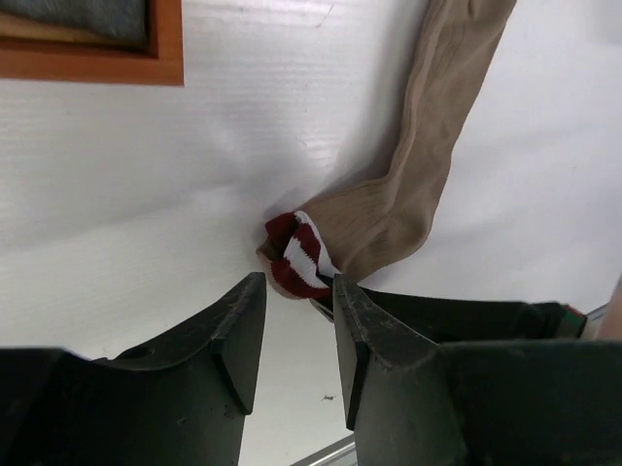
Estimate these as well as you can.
> So, is the tan sock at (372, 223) currently left of my fingers? Yes or no?
No
> Is the miss distance between the gripper's straight path and the red-and-white striped cuff at most 4 cm? Yes or no?
Yes
